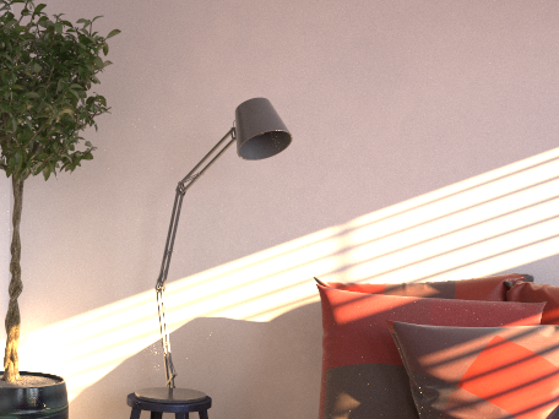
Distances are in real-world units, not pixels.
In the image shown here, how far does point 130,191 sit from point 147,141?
0.22m

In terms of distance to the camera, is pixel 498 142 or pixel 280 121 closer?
pixel 280 121

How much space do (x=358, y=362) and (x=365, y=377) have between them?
2.5 inches

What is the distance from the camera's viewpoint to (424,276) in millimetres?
4199

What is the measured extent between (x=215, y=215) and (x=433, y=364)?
4.49 ft

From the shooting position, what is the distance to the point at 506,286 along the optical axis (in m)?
3.95

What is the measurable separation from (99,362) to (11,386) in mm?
647

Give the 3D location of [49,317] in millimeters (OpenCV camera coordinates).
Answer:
(-1002, 472, 4659)

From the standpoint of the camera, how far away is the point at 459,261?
13.7 feet

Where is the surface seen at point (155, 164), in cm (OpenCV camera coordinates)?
(-52, -19, 452)

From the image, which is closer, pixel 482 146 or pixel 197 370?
pixel 482 146

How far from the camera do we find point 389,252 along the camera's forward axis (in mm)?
4238

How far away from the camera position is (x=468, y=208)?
415cm

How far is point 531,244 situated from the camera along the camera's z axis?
4.09 m

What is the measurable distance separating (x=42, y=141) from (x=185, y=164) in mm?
648

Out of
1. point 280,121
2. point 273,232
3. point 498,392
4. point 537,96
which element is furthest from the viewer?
point 273,232

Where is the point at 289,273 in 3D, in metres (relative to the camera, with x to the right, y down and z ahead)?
(0.04, 0.26, 4.35)

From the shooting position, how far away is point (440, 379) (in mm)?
3338

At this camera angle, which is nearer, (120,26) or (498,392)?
(498,392)

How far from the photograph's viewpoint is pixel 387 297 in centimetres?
373

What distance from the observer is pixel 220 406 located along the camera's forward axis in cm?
443

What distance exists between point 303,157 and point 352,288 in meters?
0.61

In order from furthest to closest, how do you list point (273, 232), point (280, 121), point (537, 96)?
point (273, 232)
point (537, 96)
point (280, 121)
